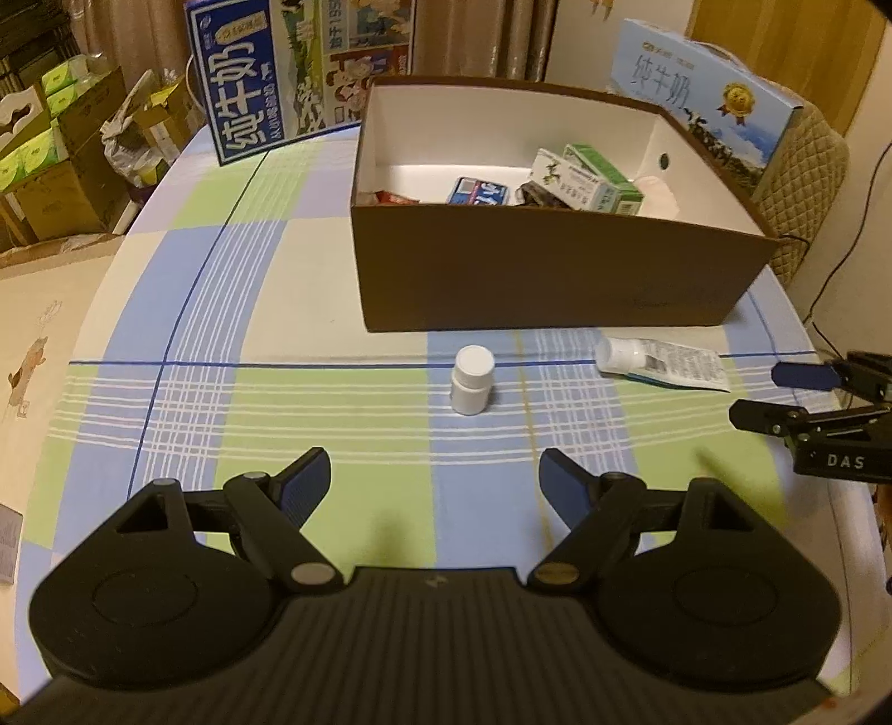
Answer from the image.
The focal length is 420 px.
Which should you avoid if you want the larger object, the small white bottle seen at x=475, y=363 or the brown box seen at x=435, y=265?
the small white bottle

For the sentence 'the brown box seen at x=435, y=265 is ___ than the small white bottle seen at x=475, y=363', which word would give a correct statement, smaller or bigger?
bigger

